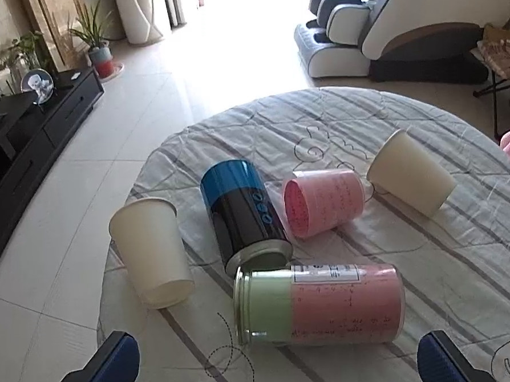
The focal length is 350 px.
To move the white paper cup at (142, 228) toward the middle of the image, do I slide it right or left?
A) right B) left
A
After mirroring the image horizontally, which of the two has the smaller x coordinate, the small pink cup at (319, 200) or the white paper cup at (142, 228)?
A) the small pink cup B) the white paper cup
A
